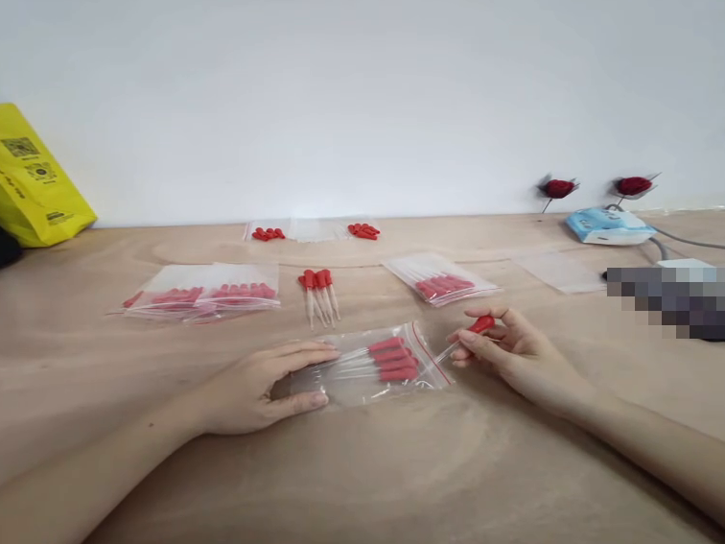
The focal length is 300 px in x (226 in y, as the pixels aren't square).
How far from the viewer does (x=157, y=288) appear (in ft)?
1.287

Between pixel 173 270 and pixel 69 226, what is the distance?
349 millimetres

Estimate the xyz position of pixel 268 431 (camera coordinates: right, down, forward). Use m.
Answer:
(-0.076, 0.169, 0.258)

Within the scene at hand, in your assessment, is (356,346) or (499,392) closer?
(499,392)

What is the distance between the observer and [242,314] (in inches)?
14.78

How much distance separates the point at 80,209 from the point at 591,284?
3.060 feet

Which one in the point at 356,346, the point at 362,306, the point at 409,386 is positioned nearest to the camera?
the point at 409,386

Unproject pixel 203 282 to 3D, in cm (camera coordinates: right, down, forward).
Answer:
(-21.9, 1.9, 40.5)

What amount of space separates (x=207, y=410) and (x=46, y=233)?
0.565 m

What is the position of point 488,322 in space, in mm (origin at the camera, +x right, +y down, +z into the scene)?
(123, 65, 320)

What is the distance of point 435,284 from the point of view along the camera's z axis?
0.415 meters

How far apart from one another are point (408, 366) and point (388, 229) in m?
0.374

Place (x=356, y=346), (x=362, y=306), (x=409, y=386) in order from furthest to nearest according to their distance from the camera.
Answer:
(x=362, y=306) > (x=356, y=346) > (x=409, y=386)

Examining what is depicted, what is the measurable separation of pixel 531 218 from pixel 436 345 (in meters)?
0.536

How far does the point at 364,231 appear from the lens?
1.886ft

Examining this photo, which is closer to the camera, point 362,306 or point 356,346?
point 356,346

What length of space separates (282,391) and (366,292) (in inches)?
7.52

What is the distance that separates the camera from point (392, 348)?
0.329 m

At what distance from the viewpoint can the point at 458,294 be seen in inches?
15.51

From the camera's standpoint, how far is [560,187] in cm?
64.9

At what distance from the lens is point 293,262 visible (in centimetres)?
49.1

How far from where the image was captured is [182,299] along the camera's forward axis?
0.365 m
